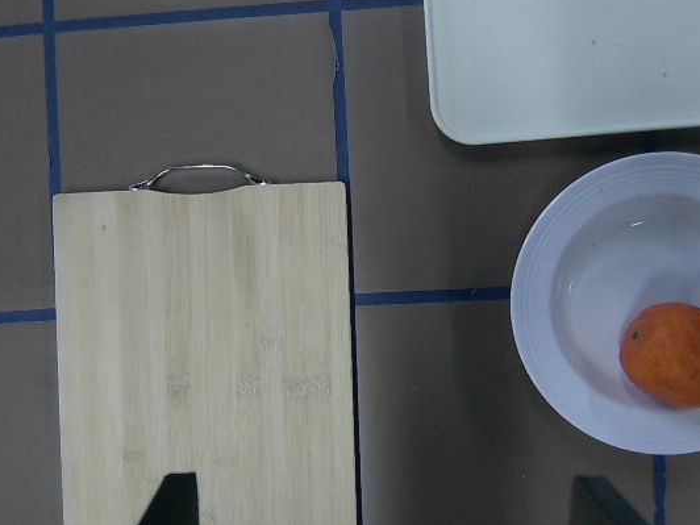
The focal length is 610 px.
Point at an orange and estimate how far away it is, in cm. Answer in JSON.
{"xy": [683, 355], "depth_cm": 44.1}
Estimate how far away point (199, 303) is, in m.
0.504
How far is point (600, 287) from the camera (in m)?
0.477
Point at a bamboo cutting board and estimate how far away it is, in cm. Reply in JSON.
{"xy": [199, 380], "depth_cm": 50.4}
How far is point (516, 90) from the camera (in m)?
0.483
